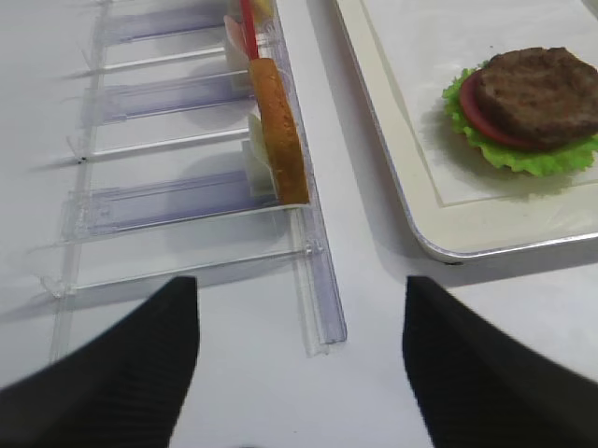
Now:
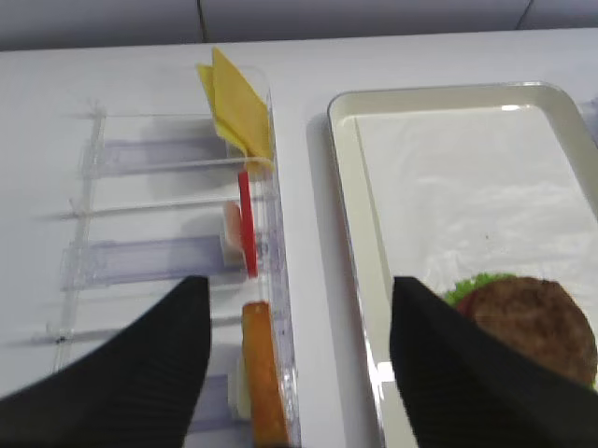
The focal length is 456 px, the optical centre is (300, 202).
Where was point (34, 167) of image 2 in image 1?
[49, 44]
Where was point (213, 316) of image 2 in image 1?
[226, 135]
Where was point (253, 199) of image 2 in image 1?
[257, 45]
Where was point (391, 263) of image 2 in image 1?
[397, 76]
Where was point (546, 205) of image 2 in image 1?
[548, 16]
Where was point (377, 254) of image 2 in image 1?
[382, 71]
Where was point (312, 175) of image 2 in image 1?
[313, 21]
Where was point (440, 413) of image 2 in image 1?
on the gripper
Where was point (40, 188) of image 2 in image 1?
[56, 57]
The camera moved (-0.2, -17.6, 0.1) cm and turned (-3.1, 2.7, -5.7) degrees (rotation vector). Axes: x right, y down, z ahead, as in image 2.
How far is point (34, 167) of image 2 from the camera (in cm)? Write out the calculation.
Match in image 1: (49, 44)
Lens distortion: small
With the camera's turn undone = (49, 44) rotated by (3.1, -2.7, 5.7) degrees = (33, -16)
Shift in y = -16 - 167 = -183 px
Pixels from centre = -16 - 202 = -218 px
Depth = (focal length · move down - pixels from centre · move ahead) / shift = (456 · (-17.6) - (-218) · 0.1) / (-183) = (-8025.6 - (-21.8)) / (-183) = -8003.8 / (-183) = 43.7 cm
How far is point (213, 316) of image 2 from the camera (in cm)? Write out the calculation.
Match in image 1: (226, 135)
Lens distortion: small
With the camera's turn undone = (226, 135) rotated by (3.1, -2.7, 5.7) degrees = (211, 101)
Shift in y = 101 - 316 = -215 px
Pixels from centre = 101 - 202 = -101 px
Depth = (focal length · move down - pixels from centre · move ahead) / shift = (456 · (-17.6) - (-101) · 0.1) / (-215) = (-8025.6 - (-10.1)) / (-215) = -8015.5 / (-215) = 37.3 cm
